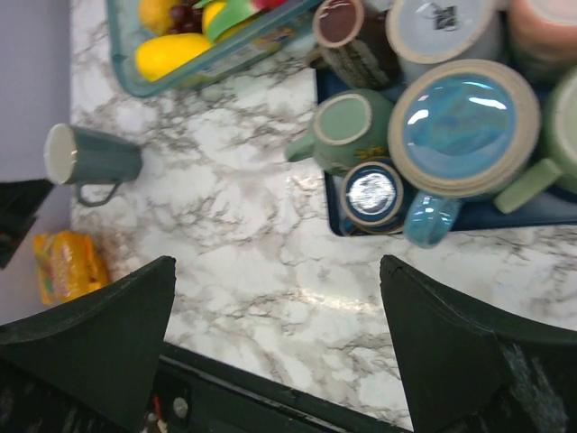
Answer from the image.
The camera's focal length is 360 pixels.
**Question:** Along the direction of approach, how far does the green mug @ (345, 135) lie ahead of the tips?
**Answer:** Around 16.5 cm

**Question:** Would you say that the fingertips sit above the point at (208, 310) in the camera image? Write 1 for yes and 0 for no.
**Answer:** 1

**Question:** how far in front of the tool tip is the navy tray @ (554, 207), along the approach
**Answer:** Around 10.3 cm

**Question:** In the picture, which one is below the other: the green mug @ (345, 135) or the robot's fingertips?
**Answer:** The robot's fingertips

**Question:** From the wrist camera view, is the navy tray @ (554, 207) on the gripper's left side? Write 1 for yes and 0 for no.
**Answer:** 0

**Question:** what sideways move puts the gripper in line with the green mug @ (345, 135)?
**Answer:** 5.4 cm to the right

